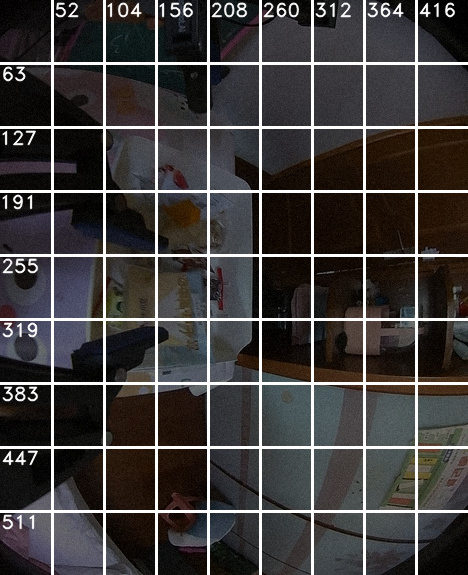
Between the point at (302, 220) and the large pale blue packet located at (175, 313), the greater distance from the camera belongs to the point at (302, 220).
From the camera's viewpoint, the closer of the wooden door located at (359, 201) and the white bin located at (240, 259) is the white bin.
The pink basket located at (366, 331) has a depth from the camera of 636 millimetres.
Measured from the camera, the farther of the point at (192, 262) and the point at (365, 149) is the point at (365, 149).
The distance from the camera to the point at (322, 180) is 1226 millimetres.
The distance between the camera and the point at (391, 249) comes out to 865 millimetres.
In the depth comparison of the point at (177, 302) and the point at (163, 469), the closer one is the point at (177, 302).
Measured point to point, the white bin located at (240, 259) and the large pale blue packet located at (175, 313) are 155 millimetres apart.
